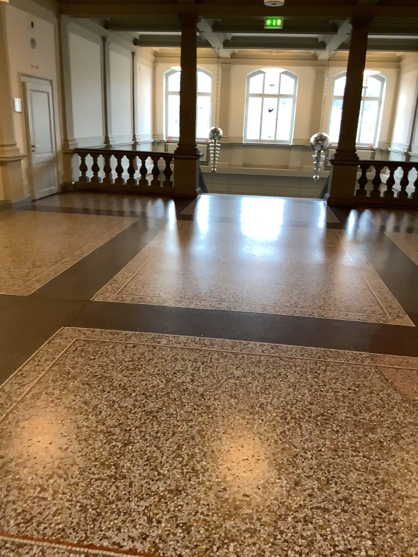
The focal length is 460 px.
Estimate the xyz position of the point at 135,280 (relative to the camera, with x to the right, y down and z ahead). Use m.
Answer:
(-0.72, 0.08, 4.55)

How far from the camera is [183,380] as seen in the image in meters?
2.84

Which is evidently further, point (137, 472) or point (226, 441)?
point (226, 441)

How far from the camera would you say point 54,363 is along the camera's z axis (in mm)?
2982

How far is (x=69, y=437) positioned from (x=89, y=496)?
0.42 m

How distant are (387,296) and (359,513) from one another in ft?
9.19

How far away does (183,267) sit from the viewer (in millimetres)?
4980

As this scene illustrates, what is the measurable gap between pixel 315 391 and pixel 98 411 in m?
1.26

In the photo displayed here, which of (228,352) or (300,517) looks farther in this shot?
(228,352)

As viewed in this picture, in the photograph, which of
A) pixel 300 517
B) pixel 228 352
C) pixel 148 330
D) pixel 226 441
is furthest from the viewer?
pixel 148 330

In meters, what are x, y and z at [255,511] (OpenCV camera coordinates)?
(0.19, 0.97, 1.89)

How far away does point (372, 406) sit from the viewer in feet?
8.59

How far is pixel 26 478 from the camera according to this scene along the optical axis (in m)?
2.03

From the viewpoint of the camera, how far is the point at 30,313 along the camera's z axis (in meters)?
3.73

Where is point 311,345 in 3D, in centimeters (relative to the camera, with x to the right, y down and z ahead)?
(75, 53, 336)

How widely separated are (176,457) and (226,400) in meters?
0.55

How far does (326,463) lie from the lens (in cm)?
217

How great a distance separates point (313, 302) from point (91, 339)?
197cm

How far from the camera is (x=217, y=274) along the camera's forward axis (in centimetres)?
480

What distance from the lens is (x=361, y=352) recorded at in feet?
10.8

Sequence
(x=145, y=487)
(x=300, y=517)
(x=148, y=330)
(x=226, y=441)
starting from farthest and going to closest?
1. (x=148, y=330)
2. (x=226, y=441)
3. (x=145, y=487)
4. (x=300, y=517)

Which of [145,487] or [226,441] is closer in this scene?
[145,487]

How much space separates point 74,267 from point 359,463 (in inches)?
139
